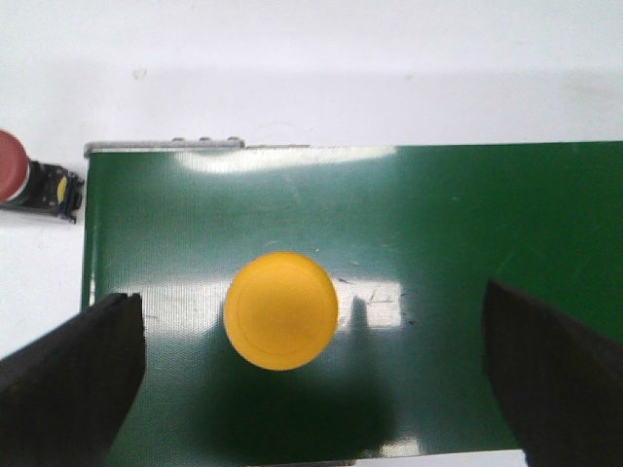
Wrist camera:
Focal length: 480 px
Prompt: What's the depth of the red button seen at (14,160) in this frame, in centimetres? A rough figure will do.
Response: 23 cm

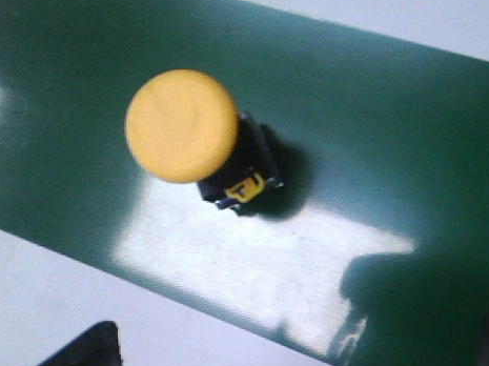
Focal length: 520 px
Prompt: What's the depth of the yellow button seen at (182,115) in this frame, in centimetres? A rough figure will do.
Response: 16 cm

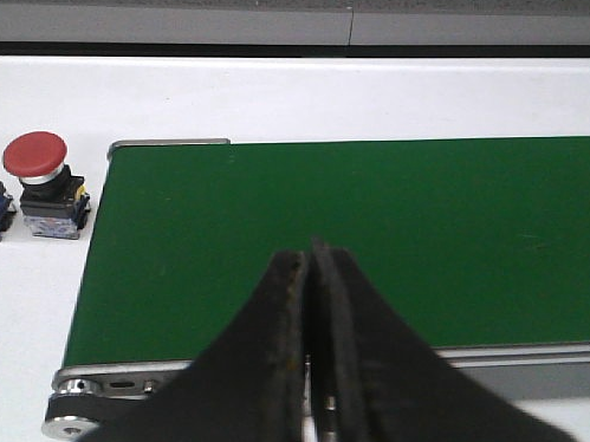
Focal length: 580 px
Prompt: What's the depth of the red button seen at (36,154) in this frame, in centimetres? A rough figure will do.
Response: 37 cm

